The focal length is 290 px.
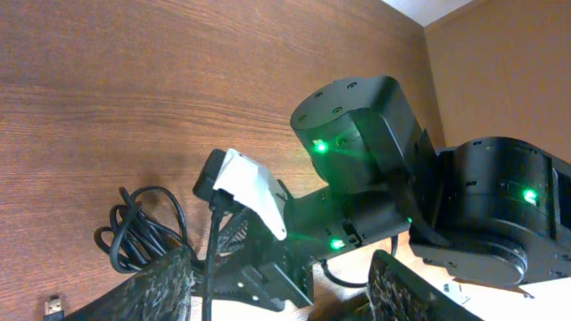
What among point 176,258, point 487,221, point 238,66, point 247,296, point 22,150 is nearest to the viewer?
point 176,258

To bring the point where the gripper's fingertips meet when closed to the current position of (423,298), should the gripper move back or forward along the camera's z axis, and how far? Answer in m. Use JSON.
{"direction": "back", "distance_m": 0.030}

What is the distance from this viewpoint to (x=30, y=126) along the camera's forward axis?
0.291m

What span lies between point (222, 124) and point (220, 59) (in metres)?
0.105

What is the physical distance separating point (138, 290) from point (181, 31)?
1.401 ft

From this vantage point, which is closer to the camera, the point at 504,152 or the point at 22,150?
the point at 504,152

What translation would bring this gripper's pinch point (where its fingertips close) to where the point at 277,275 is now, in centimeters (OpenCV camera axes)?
(-0.6, 5.1, 11.8)

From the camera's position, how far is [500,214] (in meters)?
0.153

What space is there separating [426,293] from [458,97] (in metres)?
1.015

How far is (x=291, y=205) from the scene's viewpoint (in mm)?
251

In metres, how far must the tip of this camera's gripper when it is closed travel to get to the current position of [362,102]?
0.106

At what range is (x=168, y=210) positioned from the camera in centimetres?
36.1

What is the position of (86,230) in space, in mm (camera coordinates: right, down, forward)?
(-212, 74, 305)

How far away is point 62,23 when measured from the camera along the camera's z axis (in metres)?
0.323

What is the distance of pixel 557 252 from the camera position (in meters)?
0.148

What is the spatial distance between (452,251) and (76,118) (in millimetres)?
373

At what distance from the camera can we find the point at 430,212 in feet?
0.606

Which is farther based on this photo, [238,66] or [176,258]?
[238,66]

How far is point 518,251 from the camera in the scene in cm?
15.3

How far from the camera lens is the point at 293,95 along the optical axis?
1.752 feet

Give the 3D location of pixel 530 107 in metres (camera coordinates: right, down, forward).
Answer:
(0.657, -0.144, 0.771)

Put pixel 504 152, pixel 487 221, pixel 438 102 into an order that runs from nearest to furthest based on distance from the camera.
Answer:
pixel 487 221 < pixel 504 152 < pixel 438 102

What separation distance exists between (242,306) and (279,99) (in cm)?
33.3

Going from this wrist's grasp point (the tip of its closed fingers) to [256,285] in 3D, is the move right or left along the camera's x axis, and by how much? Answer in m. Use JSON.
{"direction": "left", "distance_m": 0.022}

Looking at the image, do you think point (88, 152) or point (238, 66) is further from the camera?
point (238, 66)

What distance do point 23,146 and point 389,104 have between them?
1.120 feet

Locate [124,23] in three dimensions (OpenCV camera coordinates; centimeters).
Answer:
(-20.6, -17.5, 36.6)
